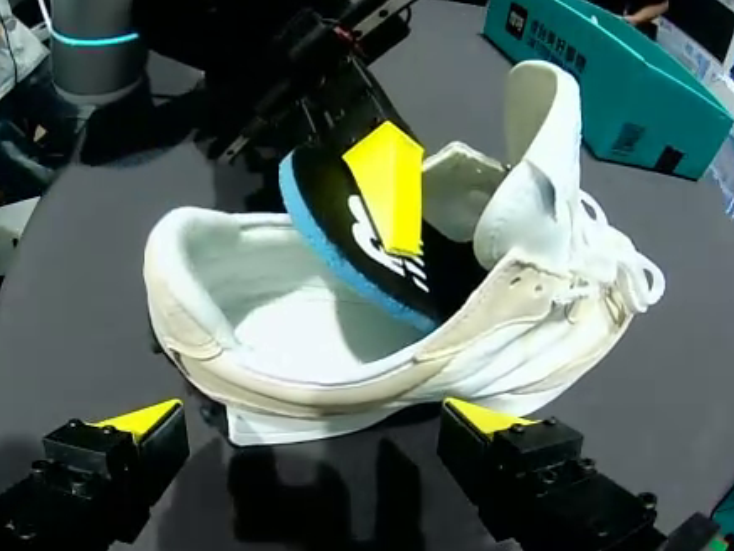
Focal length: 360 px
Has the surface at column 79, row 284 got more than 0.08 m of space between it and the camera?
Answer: yes
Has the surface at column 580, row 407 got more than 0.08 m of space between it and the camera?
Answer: yes
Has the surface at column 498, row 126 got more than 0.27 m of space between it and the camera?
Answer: yes
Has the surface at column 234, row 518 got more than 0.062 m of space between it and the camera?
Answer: yes
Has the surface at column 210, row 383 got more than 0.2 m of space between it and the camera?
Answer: no
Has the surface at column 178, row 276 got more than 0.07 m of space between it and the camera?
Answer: yes
